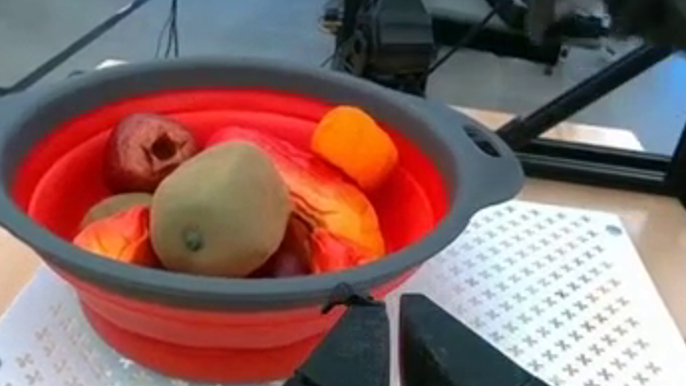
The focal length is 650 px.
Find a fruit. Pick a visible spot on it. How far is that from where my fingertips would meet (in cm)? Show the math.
Where the fingertips would meet: at (387, 317), depth ≈ 11.0 cm
Fruit: at (223, 199), depth ≈ 22.3 cm
Ahead = object depth - fingertip depth = 22.3 - 11.0 = 11.3 cm
Right of the fingertips ≈ -4.6 cm
Down from the fingertips ≈ -2.0 cm
Total distance = sqrt(ahead^2 + right^2 + down^2) = sqrt(11.3^2 + (-4.6)^2 + (-2.0)^2) = 12.4 cm
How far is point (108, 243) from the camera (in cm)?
22.7
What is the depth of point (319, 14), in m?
3.737
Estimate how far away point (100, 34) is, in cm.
331.7
